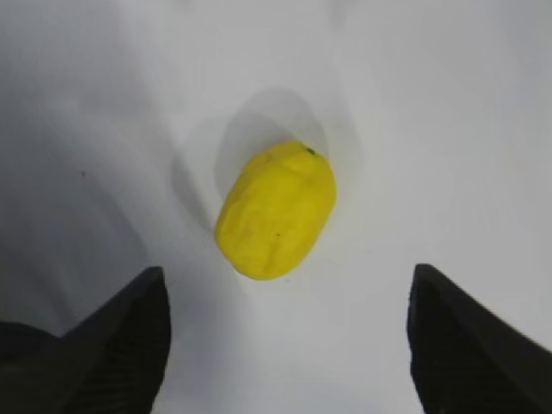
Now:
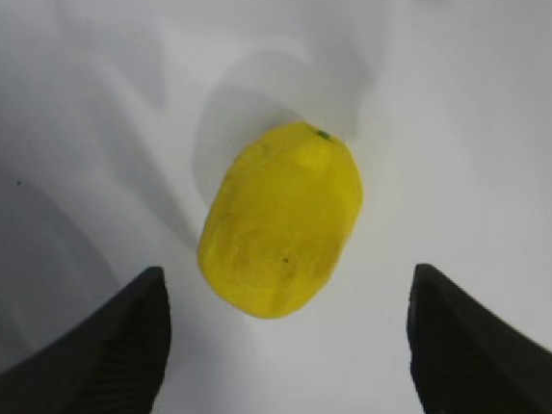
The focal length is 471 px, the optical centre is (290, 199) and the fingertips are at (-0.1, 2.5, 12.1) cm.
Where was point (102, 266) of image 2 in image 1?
[137, 243]
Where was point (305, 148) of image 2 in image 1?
[297, 159]
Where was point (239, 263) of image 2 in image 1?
[244, 234]
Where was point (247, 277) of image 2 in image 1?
[248, 245]
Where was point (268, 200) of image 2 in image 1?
[268, 191]
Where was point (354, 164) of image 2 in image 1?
[332, 172]
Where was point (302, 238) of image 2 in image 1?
[290, 219]
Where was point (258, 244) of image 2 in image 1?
[258, 222]
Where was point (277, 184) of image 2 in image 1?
[275, 181]
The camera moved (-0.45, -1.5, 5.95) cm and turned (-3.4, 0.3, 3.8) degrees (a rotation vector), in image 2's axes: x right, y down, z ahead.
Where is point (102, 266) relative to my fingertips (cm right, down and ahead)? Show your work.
Match in image 1: (137, 243)
Lens distortion: small
Corrected for the turn = (137, 243) rotated by (3.4, -0.3, -3.8) degrees = (137, 225)
Parallax in y = 225 - 266 = -41 px
Pixels from centre = 225 - 199 = 26 px
Depth = (focal length * move down - pixels from centre * move ahead) / parallax = (471 * (-1.5) - 26 * 5.95) / (-41) = (-706.5 - 154.7) / (-41) = -861.2 / (-41) = 21.0 cm
Right of the camera = (x - centre x) * depth / focal length = (102 - 290) * 21.0 / 471 = -8.4 cm
Down from the camera = (y - centre y) * depth / focal length = (266 - 199) * 21.0 / 471 = 3.0 cm
Offset = (right, down, depth) - fingertips = (-8.4, 3.0, 21.0) - (-0.1, 2.5, 12.1) = (-8.3, 0.5, 8.9) cm
Would the fingertips close on that exact spot? no
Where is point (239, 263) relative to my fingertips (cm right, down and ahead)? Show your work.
Match in image 1: (244, 234)
Lens distortion: small
Corrected for the turn = (244, 234) rotated by (3.4, -0.3, -3.8) degrees = (243, 209)
Parallax in y = 209 - 263 = -54 px
Pixels from centre = 209 - 199 = 10 px
Depth = (focal length * move down - pixels from centre * move ahead) / parallax = (471 * (-1.5) - 10 * 5.95) / (-54) = (-706.5 - 59.5) / (-54) = -766 / (-54) = 14.2 cm
Right of the camera = (x - centre x) * depth / focal length = (239 - 290) * 14.2 / 471 = -1.5 cm
Down from the camera = (y - centre y) * depth / focal length = (263 - 199) * 14.2 / 471 = 1.9 cm
Offset = (right, down, depth) - fingertips = (-1.5, 1.9, 14.2) - (-0.1, 2.5, 12.1) = (-1.4, -0.6, 2.1) cm
Would the fingertips close on that exact spot? no
